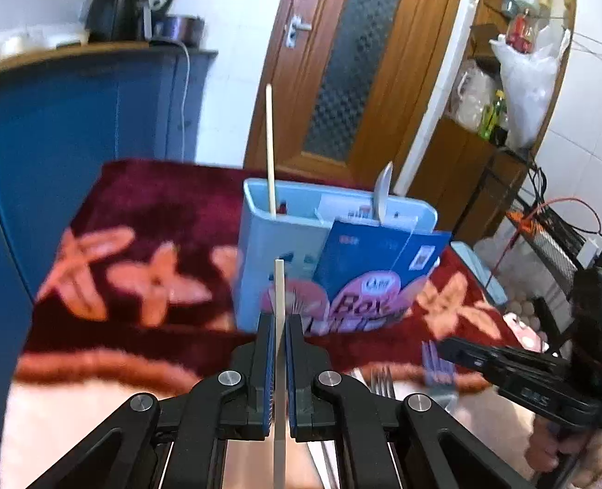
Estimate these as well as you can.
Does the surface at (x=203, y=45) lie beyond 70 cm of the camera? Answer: yep
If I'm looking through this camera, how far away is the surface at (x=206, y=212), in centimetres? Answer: Its depth is about 35.2 cm.
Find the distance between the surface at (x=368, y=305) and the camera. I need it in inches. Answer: Its depth is about 9.3 in.
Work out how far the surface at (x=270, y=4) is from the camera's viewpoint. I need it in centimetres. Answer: I'd say 103.2 cm.
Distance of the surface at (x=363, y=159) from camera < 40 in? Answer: nope
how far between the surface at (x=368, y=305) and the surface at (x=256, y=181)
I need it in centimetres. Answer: Looks like 13.9 cm.
